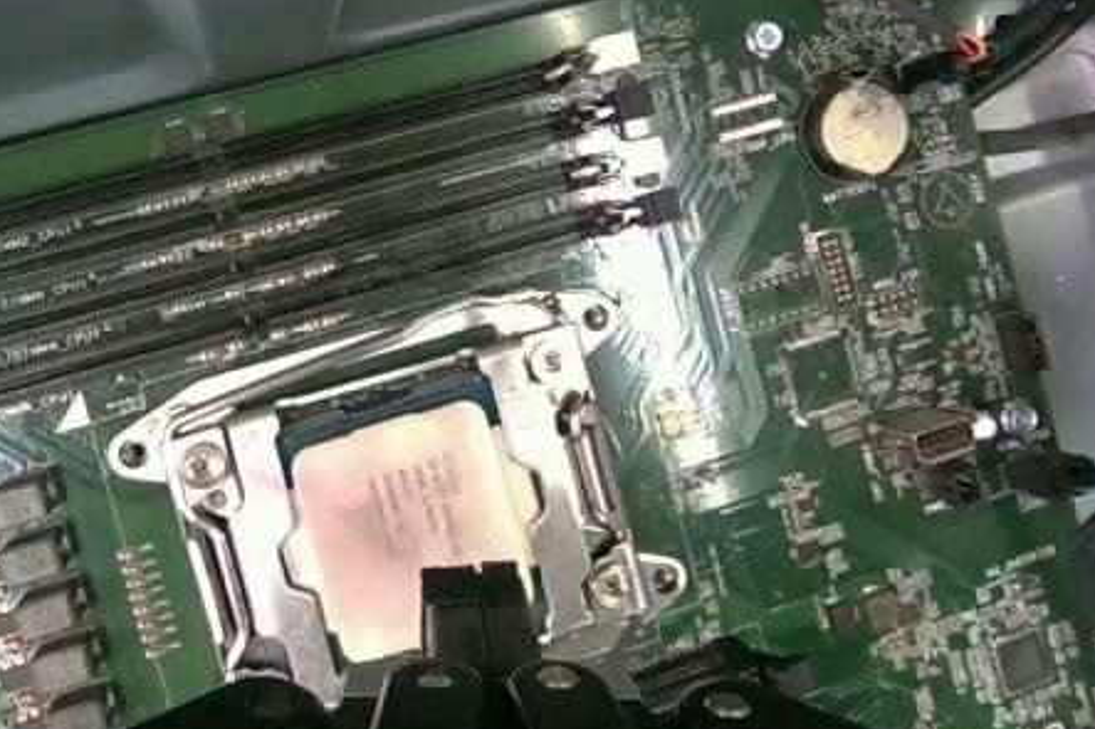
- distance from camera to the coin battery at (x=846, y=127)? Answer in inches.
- Roughly 8.0in
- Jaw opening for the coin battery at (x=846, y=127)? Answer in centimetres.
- Roughly 2.3cm
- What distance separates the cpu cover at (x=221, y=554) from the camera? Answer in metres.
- Roughly 0.183m
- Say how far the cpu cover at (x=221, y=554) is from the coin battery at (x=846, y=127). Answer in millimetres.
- Roughly 152mm
